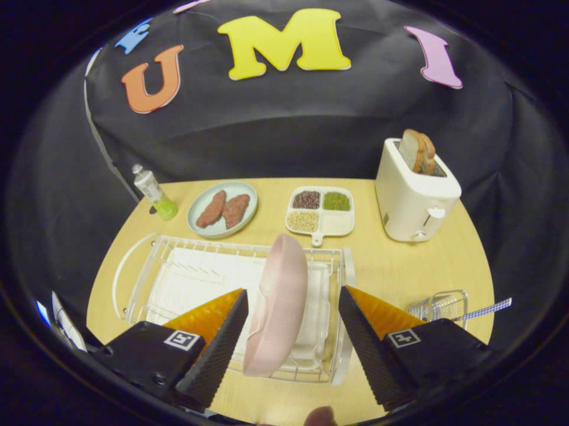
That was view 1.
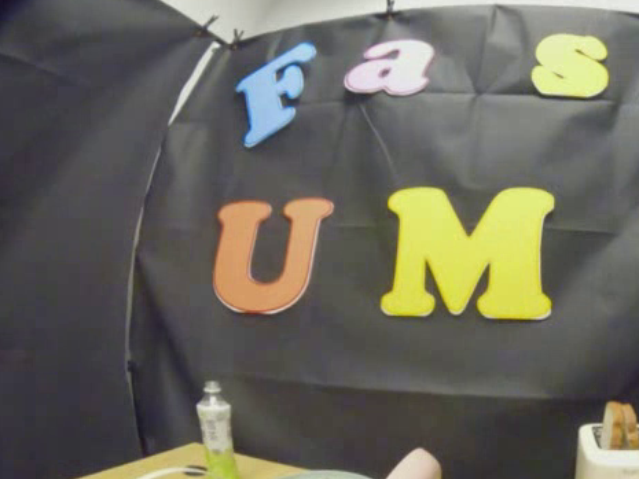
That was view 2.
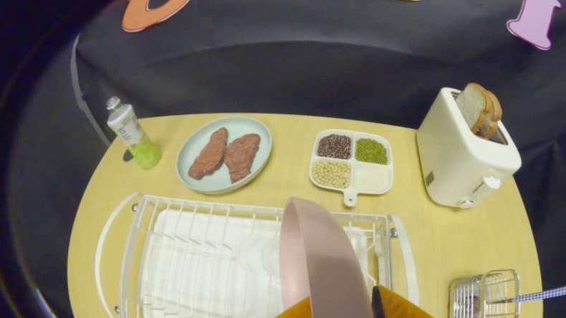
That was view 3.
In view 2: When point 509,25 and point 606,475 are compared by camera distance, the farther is point 509,25.
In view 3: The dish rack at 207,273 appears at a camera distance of 12.9 in.
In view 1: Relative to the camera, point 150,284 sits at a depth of 14.3 in.
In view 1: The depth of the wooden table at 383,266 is 13.5 in.
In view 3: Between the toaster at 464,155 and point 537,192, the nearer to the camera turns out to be the toaster at 464,155.
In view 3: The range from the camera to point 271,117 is 24.2 in.
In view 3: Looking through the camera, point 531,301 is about 6.2 in away.
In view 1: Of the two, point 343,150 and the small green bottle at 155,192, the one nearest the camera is the small green bottle at 155,192.
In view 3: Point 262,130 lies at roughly 21.3 in from the camera.
